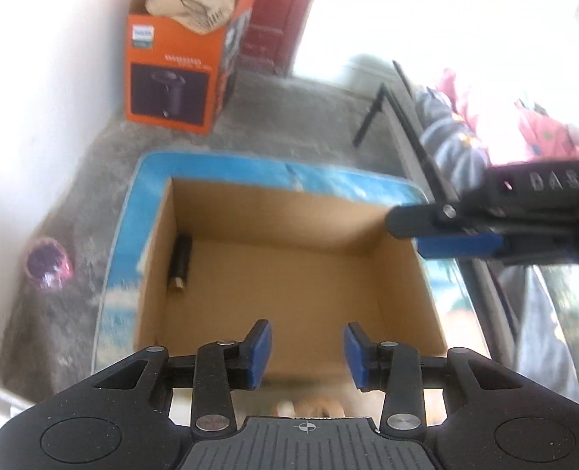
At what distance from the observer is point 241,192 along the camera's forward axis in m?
0.385

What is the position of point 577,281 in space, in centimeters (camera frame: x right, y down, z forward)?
(59.9, 8.8, 47.7)

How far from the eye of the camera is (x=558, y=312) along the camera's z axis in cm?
42.9

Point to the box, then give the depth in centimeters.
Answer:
(290, 271), 46.1 centimeters

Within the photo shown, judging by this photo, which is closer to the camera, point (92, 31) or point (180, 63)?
point (92, 31)

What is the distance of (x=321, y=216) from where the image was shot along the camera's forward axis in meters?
0.427

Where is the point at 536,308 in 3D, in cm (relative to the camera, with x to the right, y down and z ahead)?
(43.6, 12.5, 44.2)

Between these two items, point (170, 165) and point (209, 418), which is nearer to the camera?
point (209, 418)

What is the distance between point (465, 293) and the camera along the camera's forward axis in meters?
0.524

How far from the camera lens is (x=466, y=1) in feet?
4.413

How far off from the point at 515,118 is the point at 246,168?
912 mm

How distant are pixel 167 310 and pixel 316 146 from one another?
124.2 cm

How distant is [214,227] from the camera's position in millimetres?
425

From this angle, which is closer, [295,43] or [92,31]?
[92,31]

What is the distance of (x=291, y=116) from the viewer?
1.588 m

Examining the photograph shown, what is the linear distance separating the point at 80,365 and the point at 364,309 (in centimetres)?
75.6

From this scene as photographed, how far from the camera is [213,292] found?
0.411 m

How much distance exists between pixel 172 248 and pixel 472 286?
55.0 centimetres
